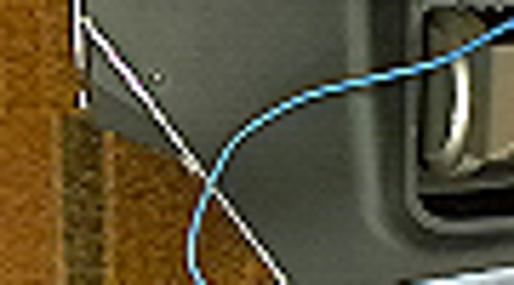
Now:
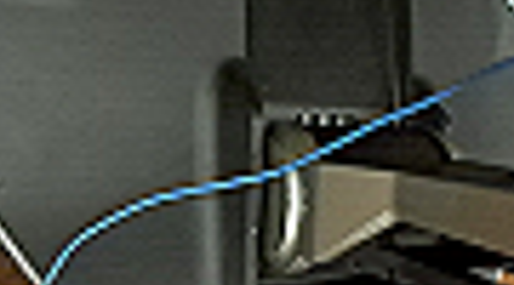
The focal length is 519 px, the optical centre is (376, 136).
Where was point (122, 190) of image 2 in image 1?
[276, 87]
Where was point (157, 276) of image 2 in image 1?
[315, 176]
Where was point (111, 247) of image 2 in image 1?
[270, 145]
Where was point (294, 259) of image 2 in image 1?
[460, 159]
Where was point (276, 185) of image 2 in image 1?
[438, 76]
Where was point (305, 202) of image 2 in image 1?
[475, 92]
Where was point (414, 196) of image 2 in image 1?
out of view
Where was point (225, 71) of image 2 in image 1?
out of view
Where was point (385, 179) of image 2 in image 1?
out of view
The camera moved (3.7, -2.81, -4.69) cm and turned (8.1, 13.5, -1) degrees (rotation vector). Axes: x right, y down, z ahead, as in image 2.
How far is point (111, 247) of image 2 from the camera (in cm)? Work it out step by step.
Match in image 1: (270, 145)
Lens distortion: small
With the camera's turn undone = (270, 145) rotated by (-8.1, -13.5, 1) degrees = (130, 220)
Shift in y = 220 - 247 = -27 px
Pixels from centre = 220 - 136 = 84 px
Depth = (focal length * move down - pixels from centre * move ahead) / shift = (519 * (-2.81) - 84 * (-4.69)) / (-27) = (-1458.39 - (-393.96)) / (-27) = -1064.43 / (-27) = 39.4 cm
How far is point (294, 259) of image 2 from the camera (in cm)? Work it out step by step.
Match in image 1: (460, 159)
Lens distortion: small
With the camera's turn undone = (460, 159) rotated by (-8.1, -13.5, 1) degrees = (336, 234)
Shift in x = 336 - 294 = 42 px
Pixels from centre = 336 - 376 = -40 px
Depth = (focal length * move right - pixels from centre * move ahead) / shift = (519 * 3.7 - (-40) * (-4.69)) / 42 = (1920.3 - 187.6) / 42 = 1732.7 / 42 = 41.3 cm
